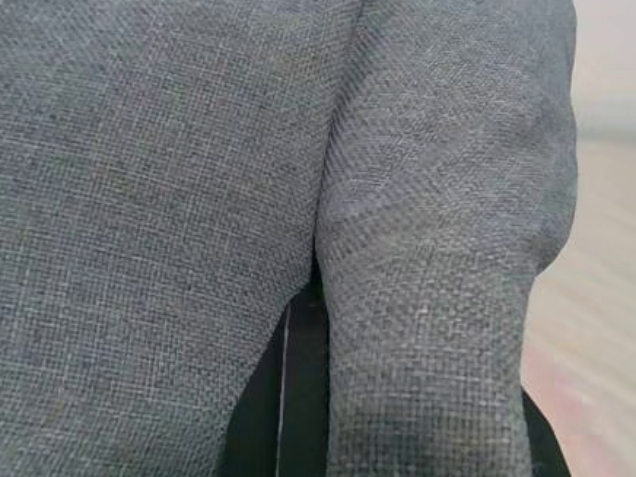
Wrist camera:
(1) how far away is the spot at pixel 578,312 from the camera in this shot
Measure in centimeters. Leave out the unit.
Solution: 61
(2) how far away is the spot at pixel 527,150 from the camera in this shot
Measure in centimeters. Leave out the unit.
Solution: 10
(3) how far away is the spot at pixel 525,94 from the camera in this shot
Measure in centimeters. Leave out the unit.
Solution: 10
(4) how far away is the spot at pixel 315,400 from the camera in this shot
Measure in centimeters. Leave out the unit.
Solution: 7
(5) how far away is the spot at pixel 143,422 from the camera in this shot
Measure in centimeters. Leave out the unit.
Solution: 8
